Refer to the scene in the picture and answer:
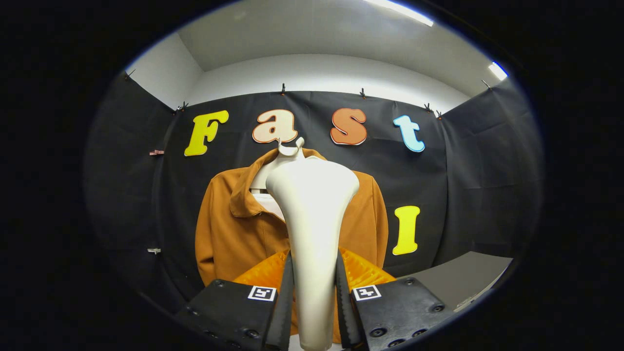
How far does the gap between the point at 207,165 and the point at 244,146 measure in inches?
8.98

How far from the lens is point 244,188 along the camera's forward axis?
268 millimetres

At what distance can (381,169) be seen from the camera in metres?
0.813

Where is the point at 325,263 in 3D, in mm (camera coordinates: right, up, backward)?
(7, -70, -106)

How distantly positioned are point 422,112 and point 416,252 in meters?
1.156

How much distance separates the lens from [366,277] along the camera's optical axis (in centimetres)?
8.4

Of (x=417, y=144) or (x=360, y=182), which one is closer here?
(x=360, y=182)

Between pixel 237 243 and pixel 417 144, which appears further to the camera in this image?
pixel 417 144

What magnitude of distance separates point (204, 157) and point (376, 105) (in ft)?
3.568

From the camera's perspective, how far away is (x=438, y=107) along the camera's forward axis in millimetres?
983

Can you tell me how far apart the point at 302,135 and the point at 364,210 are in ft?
1.979

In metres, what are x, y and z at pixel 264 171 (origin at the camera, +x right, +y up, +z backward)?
(-0.110, 0.026, -0.327)

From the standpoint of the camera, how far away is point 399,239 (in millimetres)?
751

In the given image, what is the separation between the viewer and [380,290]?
6.0cm

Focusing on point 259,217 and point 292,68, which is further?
point 292,68

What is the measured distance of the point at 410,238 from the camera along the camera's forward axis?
758mm

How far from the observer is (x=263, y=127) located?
751 mm

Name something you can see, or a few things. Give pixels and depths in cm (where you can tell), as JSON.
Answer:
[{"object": "white garment steamer", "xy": [312, 214], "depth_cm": 11.8}, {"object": "black cloth wall", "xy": [477, 185]}, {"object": "white hanger", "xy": [290, 148]}, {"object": "grey tabletop", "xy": [463, 278]}, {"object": "brown collared jacket", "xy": [234, 229], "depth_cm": 27.6}]
